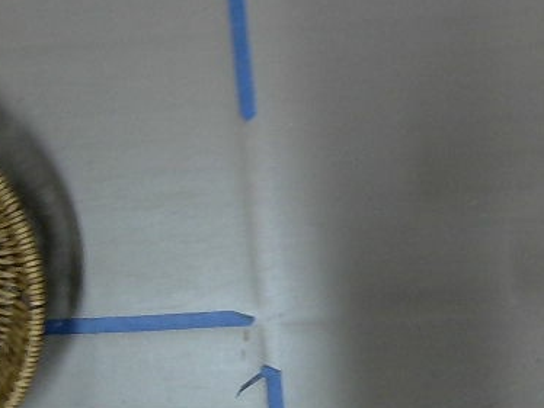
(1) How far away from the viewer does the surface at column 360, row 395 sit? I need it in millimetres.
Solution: 409
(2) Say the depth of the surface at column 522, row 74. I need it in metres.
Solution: 0.376
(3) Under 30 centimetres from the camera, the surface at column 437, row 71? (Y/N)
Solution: N
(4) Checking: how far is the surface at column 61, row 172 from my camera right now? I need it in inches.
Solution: 16.4
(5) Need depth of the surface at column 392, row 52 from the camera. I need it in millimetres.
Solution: 384
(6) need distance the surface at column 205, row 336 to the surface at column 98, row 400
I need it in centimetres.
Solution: 8.2
